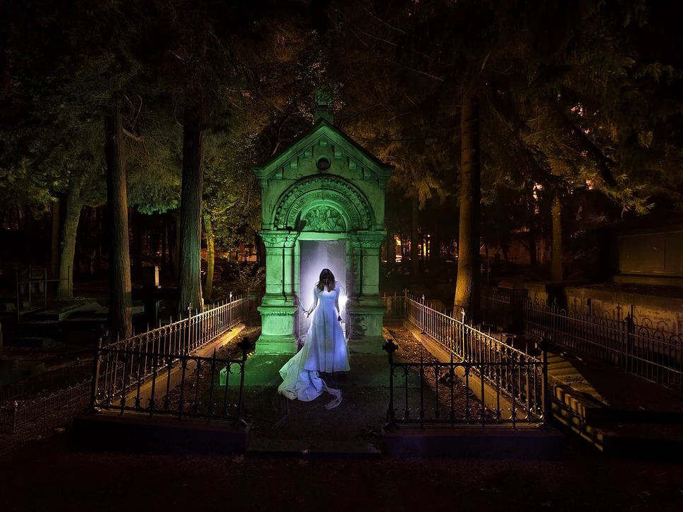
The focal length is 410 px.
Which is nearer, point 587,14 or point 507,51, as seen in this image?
point 587,14

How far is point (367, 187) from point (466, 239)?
3.26 meters

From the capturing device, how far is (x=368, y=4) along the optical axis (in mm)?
11436

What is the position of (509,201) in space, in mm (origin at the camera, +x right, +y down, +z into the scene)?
(11151, -3603, 27748)

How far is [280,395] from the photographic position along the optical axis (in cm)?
652

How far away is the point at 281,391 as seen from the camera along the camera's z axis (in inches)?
251

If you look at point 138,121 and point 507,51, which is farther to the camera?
point 138,121

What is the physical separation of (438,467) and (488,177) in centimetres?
1093

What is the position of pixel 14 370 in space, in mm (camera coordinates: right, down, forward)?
(-6300, 2212, 7751)

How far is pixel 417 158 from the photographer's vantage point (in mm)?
12769

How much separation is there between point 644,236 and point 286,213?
11.7m

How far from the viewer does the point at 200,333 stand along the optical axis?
8635mm

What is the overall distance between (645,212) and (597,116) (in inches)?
136

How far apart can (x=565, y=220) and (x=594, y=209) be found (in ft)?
11.4

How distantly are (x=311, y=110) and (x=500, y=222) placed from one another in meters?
21.8

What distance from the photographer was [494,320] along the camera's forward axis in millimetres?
14087

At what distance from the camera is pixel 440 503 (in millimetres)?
3836

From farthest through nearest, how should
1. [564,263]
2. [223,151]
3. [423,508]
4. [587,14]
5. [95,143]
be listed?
1. [564,263]
2. [223,151]
3. [95,143]
4. [587,14]
5. [423,508]

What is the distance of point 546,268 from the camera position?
3872 cm

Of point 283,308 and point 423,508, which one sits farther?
point 283,308

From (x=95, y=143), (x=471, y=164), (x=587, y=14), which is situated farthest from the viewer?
(x=95, y=143)

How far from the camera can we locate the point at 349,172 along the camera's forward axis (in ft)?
29.4

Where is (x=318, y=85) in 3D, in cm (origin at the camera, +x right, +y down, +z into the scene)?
(-51, -383, 925)
